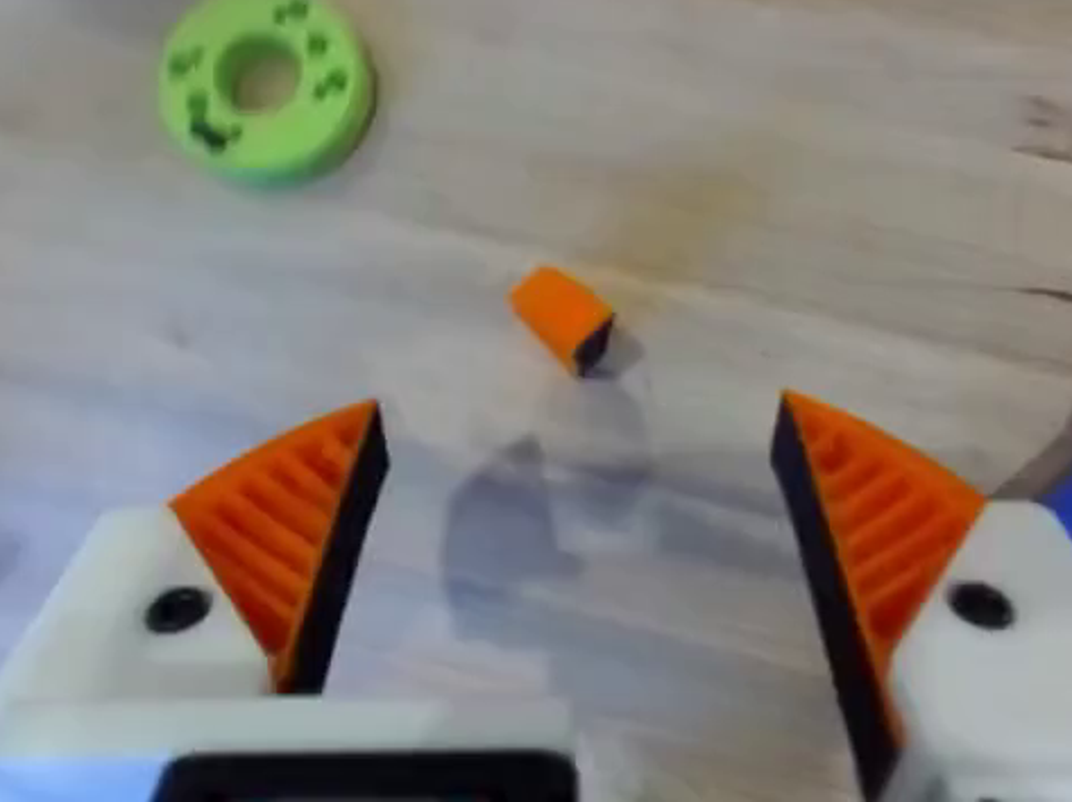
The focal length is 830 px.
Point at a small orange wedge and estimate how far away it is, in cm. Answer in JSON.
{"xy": [563, 316], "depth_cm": 27.6}
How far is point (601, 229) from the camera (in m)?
0.36
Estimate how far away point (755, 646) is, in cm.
34.4
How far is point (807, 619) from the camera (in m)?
0.34
